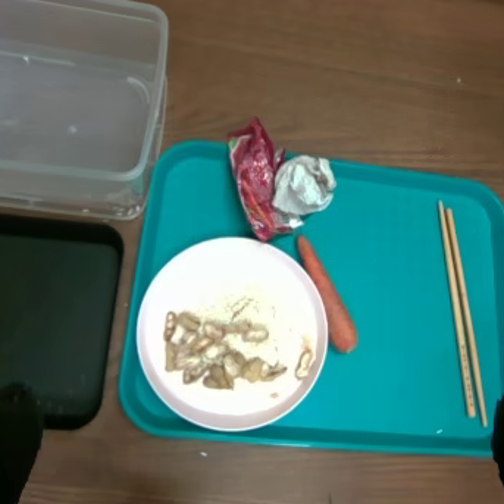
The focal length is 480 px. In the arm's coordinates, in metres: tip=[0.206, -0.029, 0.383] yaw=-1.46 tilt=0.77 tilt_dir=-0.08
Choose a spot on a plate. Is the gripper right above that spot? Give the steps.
Plate: pixel (227, 266)
Going straight down, the gripper lands at: (194, 392)
Error right in the picture ~ 0.027 m
Error up in the picture ~ 0.124 m
Picture right, in the arm's axes = (cos(yaw), sin(yaw)) = (cos(-1.46), sin(-1.46)) = (0.111, -0.994)
Picture up, in the arm's axes = (-sin(yaw), cos(yaw)) = (0.994, 0.111)
Move = error right * picture right + error up * picture up = 0.027 * (0.111, -0.994) + 0.124 * (0.994, 0.111) = (0.126, -0.013) m
Goal = tip + move = (0.206, -0.029) + (0.126, -0.013) = (0.332, -0.042) m
Distance to move = sqrt(0.126**2 + (-0.013)**2) = 0.127 m
Lined up (within 0.02 m)? 0.127 >= 0.02, so no
